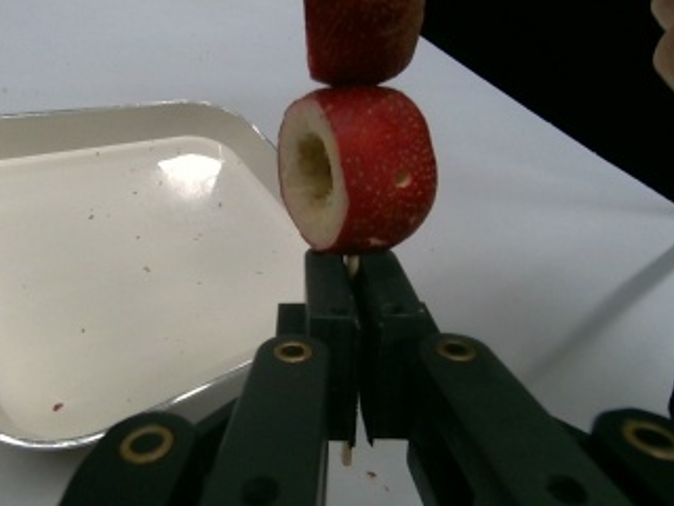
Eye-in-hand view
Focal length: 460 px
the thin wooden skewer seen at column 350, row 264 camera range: 93 millimeters.
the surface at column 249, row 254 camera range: 197 millimeters.
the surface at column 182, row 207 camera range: 203 millimeters.
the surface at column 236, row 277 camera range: 186 millimeters.
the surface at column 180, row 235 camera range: 191 millimeters.
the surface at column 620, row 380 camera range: 224 millimeters.
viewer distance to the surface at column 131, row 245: 178 millimeters.
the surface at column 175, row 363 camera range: 151 millimeters.
